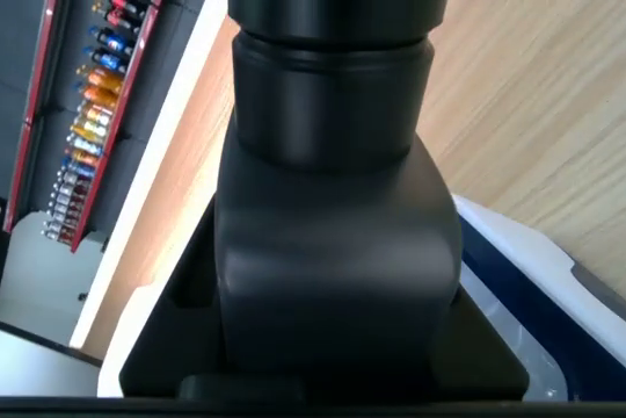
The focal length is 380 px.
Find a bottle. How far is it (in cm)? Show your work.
Position in the image: (109, 40)
Edges: (90, 26), (131, 53)
Span in pixels = √((131 − 90)² + (53 − 26)²) = 49 px
Actual span ≈ 22.7 cm
Distance from the camera = focal length × actual span ÷ span in pixels = 380 × 22.7 ÷ 49 = 176.0 cm
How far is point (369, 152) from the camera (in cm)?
6.3
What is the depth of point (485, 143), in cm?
24.3
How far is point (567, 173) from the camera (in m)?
0.19
